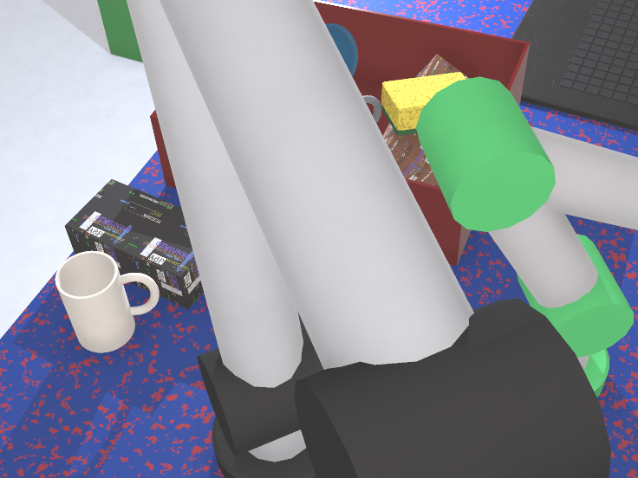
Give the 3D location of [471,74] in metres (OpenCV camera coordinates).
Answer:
(0.210, -0.227, 1.254)

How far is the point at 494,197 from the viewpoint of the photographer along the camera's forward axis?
687 millimetres

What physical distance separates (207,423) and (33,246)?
4.325 ft

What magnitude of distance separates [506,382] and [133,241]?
0.743 metres

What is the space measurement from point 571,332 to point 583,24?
2.294 ft

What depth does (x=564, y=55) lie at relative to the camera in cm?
133.9

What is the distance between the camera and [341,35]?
1.180 metres

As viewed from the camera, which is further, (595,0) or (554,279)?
(595,0)

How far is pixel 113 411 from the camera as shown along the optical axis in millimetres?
975

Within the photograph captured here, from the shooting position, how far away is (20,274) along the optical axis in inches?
82.12

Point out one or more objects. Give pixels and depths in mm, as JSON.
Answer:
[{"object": "mug", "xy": [103, 309], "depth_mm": 976}, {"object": "laptop", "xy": [595, 53], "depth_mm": 1340}, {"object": "box", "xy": [139, 239], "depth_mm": 1060}]

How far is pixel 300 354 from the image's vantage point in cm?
81.4

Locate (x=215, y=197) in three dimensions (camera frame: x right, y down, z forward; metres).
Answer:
(-0.078, -0.031, 0.684)

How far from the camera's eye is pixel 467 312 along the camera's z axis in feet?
1.373

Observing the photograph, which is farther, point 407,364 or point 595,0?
point 595,0

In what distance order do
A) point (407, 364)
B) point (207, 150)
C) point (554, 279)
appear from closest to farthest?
point (407, 364) < point (207, 150) < point (554, 279)

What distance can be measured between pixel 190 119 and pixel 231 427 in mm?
295

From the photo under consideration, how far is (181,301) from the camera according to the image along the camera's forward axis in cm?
106.0
